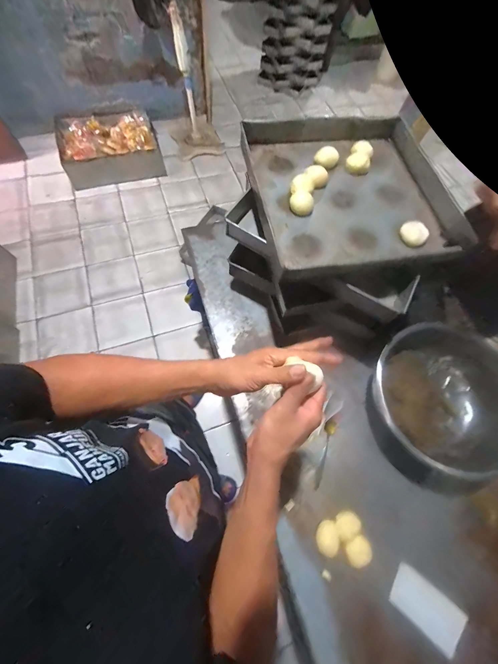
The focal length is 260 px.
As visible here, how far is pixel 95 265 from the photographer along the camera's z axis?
1.719 meters

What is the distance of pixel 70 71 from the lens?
1852 mm

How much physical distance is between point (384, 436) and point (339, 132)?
841mm

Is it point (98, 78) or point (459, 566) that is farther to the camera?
point (98, 78)

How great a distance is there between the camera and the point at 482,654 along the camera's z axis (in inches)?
20.83

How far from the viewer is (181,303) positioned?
5.634ft

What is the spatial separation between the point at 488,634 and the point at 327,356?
29.67 inches

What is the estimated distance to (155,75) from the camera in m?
1.956

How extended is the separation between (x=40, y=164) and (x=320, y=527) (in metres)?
2.882

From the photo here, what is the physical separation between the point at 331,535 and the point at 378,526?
124mm

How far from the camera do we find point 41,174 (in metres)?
1.971

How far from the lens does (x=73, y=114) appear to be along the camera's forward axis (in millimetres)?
2036

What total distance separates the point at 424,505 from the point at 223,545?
54.7 cm

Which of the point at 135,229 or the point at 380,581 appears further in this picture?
the point at 135,229

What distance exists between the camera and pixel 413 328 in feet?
2.189

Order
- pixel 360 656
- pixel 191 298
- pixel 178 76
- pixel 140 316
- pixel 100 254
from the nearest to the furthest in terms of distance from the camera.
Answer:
pixel 360 656 < pixel 191 298 < pixel 140 316 < pixel 100 254 < pixel 178 76

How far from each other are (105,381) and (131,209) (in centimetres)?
198.7

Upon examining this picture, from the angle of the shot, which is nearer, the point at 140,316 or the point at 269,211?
the point at 269,211

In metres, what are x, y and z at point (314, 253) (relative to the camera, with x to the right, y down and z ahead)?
(0.150, -0.181, 0.592)

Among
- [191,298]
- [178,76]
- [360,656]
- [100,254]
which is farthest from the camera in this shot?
[178,76]

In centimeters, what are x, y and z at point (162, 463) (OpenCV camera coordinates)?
(-11.1, 16.8, 33.0)

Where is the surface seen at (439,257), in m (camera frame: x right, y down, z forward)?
(0.405, -0.159, 0.550)

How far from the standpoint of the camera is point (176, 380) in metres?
0.351
